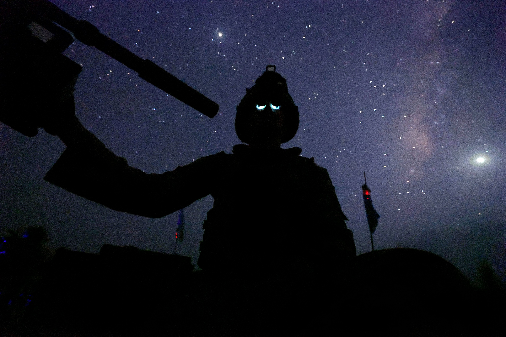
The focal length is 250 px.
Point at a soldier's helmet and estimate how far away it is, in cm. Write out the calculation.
Position in the image: (264, 99)
Opposite edges: (242, 141), (285, 79)
Size in the image = sqrt((285 - 242)**2 + (141 - 79)**2) = 75 px
Actual size ~ 28.0 cm
Depth = focal length * actual size / size in the image = 250 * 28.0 / 75 = 93.3 cm
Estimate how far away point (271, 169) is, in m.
0.747
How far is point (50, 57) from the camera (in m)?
0.492
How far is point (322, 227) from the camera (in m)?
0.639
